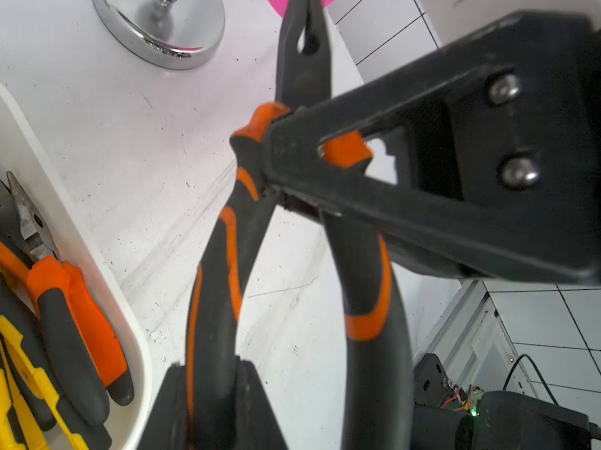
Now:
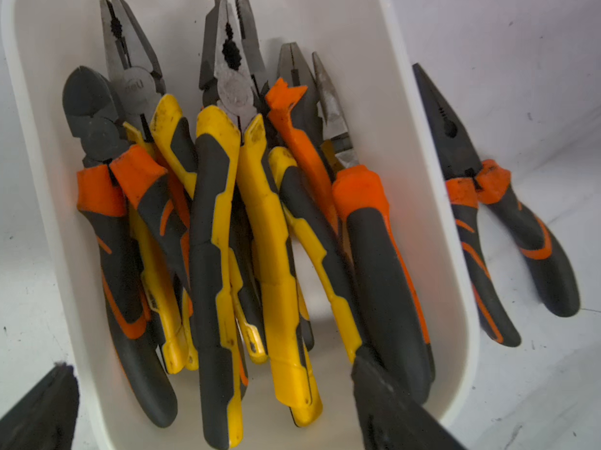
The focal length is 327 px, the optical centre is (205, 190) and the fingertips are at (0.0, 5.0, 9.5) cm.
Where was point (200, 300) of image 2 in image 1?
out of view
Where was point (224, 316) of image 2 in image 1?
out of view
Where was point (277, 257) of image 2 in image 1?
out of view
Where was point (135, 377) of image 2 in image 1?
out of view
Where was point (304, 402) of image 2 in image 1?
out of view
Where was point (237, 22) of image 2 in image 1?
out of view
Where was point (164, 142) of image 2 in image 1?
out of view
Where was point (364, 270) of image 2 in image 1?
[48, 339]
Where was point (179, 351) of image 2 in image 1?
out of view
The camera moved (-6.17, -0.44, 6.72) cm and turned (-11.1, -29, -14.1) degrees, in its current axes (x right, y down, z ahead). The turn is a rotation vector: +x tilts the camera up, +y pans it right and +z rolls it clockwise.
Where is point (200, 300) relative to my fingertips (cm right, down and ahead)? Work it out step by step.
Match in image 1: out of view, so can't triangulate
Depth by eye ≈ 12.5 cm
Right of the camera ≈ -0.2 cm
Down from the camera ≈ 3.9 cm
Offset = (right, down, depth) - fingertips = (-0.2, 3.9, 12.5) - (0.0, 5.0, 9.5) = (-0.2, -1.1, 3.0) cm
If I closed now, would that point be between the fingertips? no
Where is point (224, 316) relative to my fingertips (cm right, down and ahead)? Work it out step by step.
Match in image 1: out of view, so can't triangulate
Depth by eye ≈ 12.4 cm
Right of the camera ≈ 0.7 cm
Down from the camera ≈ 4.5 cm
Offset = (right, down, depth) - fingertips = (0.7, 4.5, 12.4) - (0.0, 5.0, 9.5) = (0.7, -0.5, 2.9) cm
If I closed now, would that point be between the fingertips? no
